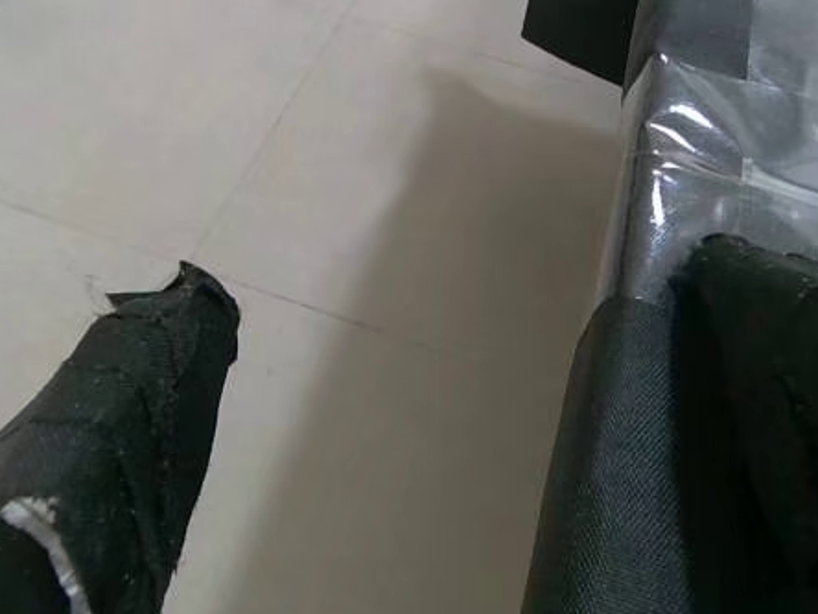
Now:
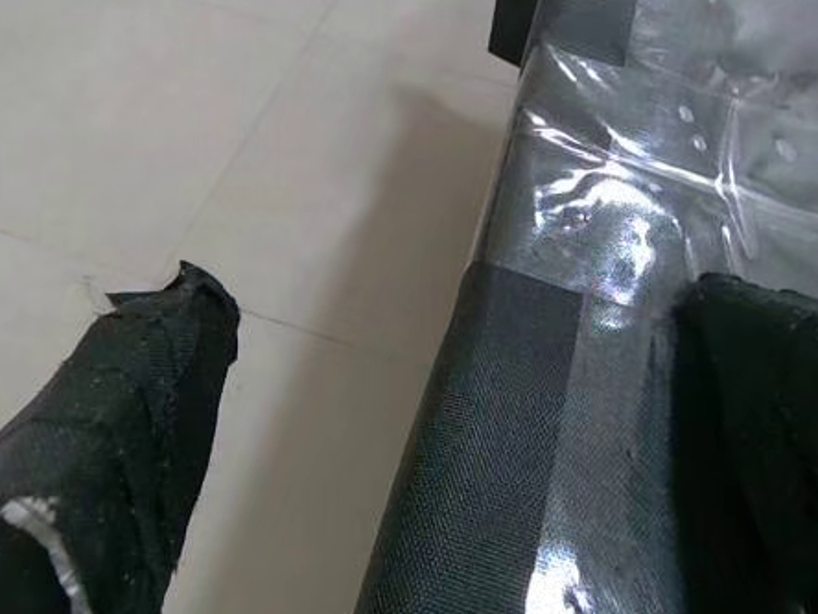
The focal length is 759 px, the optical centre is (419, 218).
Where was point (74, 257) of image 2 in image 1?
[105, 240]
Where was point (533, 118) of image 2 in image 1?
moved
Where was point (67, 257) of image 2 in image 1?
[98, 239]
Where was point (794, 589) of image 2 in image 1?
on the gripper
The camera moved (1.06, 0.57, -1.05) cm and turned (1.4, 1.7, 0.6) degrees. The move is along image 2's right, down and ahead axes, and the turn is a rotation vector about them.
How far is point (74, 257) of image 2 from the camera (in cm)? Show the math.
Match in image 1: (105, 240)
Lens distortion: small
Corrected for the turn = (105, 240) rotated by (-1.4, -1.7, -0.6) degrees = (78, 262)
Shift in y = 262 - 257 = 5 px, too small to triangulate
Estimated depth ~ 94.2 cm
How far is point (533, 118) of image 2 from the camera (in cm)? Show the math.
Match in image 1: it moved, so can't triangulate
Estimated depth ~ 15.1 cm
